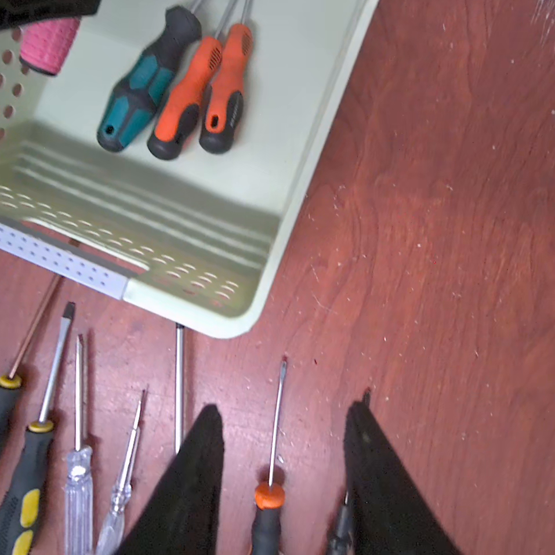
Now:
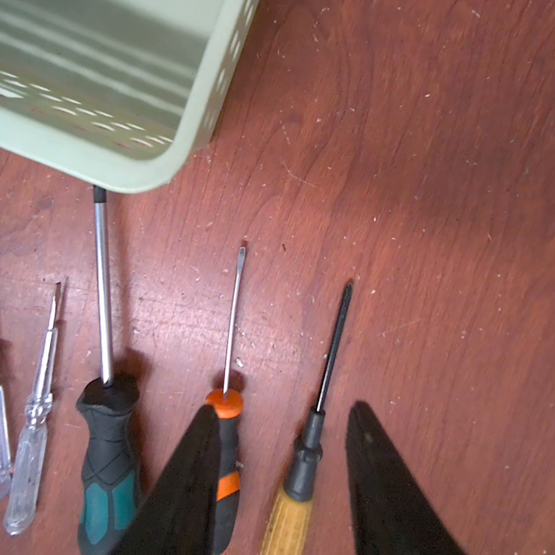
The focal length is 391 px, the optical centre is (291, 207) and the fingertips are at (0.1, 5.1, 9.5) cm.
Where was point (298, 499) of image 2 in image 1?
out of view
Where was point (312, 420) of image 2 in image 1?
[341, 512]
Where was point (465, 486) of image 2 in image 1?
out of view
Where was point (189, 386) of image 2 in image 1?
[240, 480]
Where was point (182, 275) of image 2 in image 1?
[237, 383]
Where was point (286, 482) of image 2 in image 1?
out of view
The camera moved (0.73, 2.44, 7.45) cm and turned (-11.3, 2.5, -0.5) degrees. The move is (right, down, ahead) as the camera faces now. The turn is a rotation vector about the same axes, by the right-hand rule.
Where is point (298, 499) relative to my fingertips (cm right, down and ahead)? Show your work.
Match in image 1: out of view, so can't triangulate
Estimated depth: about 20.5 cm
Right of the camera: about 0.4 cm
Down from the camera: about 14.3 cm
Offset = (right, down, depth) - fingertips = (0.4, 14.3, 20.5) - (0.1, 5.1, 9.5) = (0.3, 9.2, 11.0) cm
Would closing now pinch that exact spot? no
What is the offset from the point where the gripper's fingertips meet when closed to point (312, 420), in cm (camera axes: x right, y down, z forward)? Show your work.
Match in image 1: (341, 512)
Lens distortion: small, but non-square pixels can throw off triangulation
Estimated depth: about 20.7 cm
Right of the camera: about 1.1 cm
Down from the camera: about 10.5 cm
Offset = (right, down, depth) - fingertips = (1.1, 10.5, 20.7) - (0.1, 5.1, 9.5) = (1.0, 5.4, 11.2) cm
Would closing now pinch that exact spot? no
